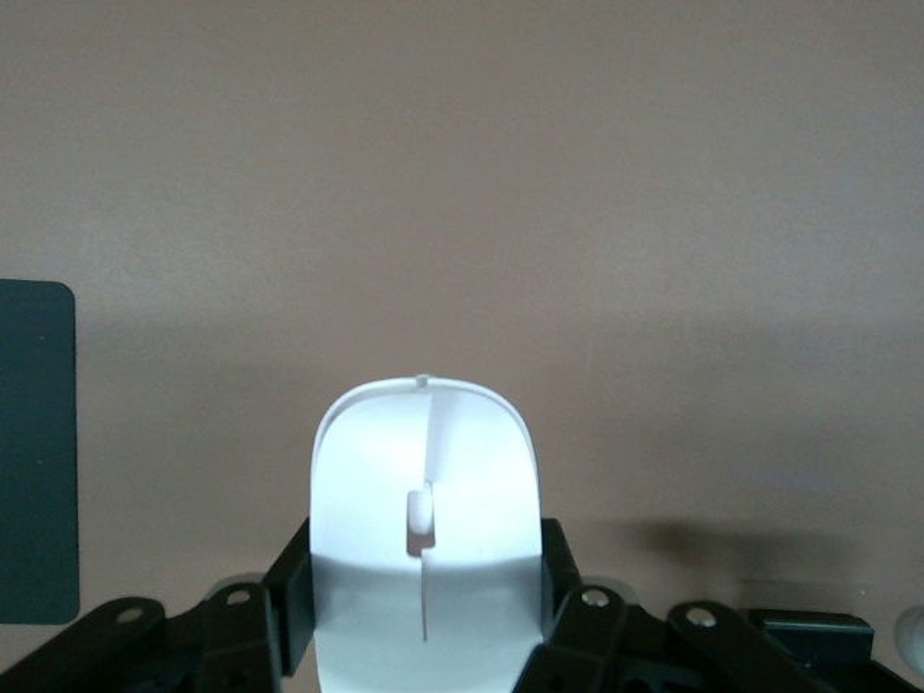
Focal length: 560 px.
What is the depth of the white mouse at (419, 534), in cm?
13.2
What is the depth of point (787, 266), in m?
0.34
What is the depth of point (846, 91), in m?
0.33
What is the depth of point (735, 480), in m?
0.35
